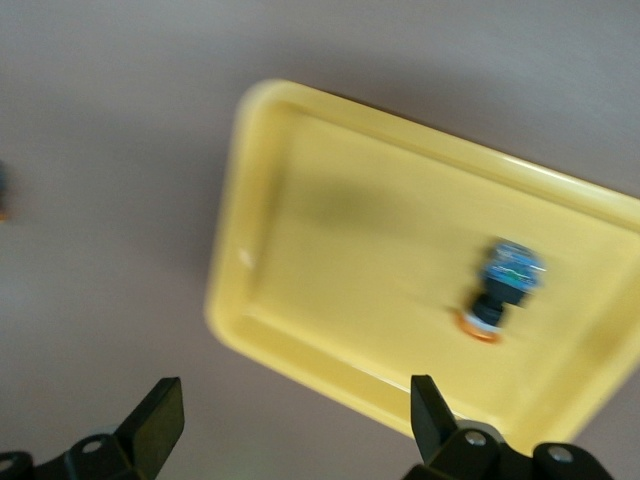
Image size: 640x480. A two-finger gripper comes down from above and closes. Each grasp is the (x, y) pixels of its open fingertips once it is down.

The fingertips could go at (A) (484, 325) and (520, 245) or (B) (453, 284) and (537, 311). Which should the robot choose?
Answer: B

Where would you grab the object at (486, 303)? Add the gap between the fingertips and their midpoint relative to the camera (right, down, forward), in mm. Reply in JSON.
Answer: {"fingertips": [[464, 281], [530, 305]], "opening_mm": 52, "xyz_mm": [139, 41, 307]}

